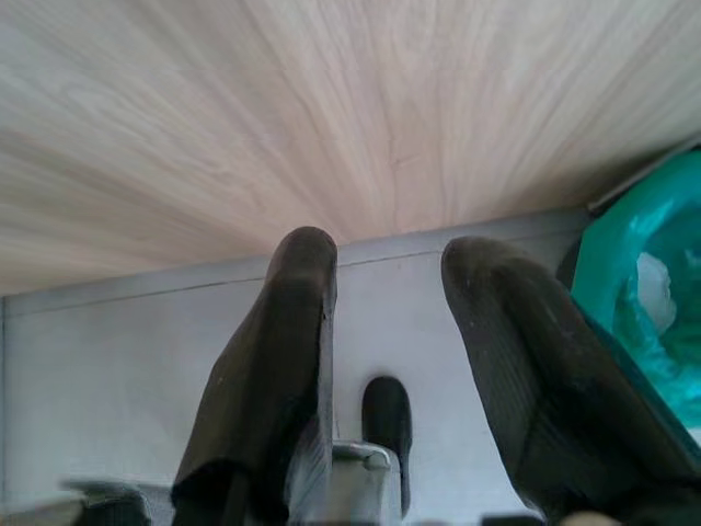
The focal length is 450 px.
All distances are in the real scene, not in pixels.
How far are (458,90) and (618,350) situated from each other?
19.5 centimetres

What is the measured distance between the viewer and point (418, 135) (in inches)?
10.93

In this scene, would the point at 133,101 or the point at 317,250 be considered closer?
the point at 317,250

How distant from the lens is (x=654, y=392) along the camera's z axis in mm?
64

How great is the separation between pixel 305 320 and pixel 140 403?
30.53 inches

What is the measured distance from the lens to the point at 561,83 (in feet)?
0.766

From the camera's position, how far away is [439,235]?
1.940ft

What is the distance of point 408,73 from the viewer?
208 mm

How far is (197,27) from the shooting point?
16.5 centimetres

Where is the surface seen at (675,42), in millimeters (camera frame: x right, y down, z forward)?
(154, -100, 207)

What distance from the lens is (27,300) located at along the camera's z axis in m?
0.809

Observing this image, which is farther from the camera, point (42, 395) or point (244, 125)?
point (42, 395)

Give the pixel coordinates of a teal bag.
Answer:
[646,285]

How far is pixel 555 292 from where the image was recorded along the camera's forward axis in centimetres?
6.7

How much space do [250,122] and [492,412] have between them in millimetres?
205

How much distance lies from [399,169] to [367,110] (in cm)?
9.9

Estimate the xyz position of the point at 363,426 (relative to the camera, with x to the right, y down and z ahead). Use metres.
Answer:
(0.019, 0.246, 0.625)

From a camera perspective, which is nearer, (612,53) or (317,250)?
(317,250)
